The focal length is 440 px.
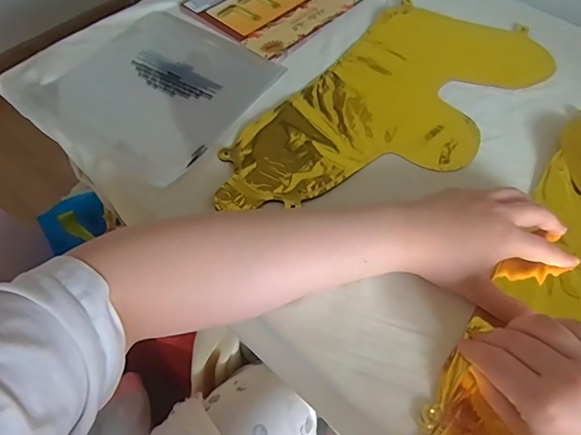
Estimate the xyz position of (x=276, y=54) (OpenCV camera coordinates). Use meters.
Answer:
(-0.016, -0.196, 0.522)

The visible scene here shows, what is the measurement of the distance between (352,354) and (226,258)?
12.3 centimetres

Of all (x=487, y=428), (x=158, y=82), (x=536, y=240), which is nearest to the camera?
(x=487, y=428)

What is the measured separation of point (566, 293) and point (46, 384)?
1.282 feet

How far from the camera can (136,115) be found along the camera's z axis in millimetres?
461

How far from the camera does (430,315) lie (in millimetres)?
347

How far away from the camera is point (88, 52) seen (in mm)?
518

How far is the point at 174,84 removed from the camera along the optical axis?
0.500 metres

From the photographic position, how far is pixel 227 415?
0.518 meters

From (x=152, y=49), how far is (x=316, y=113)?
22.4 centimetres

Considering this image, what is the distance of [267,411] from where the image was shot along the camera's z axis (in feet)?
1.666

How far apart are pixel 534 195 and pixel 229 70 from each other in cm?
35.6

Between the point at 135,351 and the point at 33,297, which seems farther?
the point at 135,351

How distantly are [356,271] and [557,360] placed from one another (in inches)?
5.55

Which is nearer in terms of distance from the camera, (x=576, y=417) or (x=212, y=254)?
(x=576, y=417)

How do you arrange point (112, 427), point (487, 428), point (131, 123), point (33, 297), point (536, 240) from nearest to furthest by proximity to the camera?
point (33, 297)
point (487, 428)
point (536, 240)
point (131, 123)
point (112, 427)

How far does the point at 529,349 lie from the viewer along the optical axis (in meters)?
0.283

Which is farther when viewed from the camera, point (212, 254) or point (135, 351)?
point (135, 351)

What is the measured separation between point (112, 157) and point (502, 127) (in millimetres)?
411

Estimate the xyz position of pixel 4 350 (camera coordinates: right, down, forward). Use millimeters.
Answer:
(-157, 73, 247)

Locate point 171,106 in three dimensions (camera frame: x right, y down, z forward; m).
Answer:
(-0.129, -0.120, 0.476)

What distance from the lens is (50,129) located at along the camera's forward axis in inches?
18.38

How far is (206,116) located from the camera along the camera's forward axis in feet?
1.545
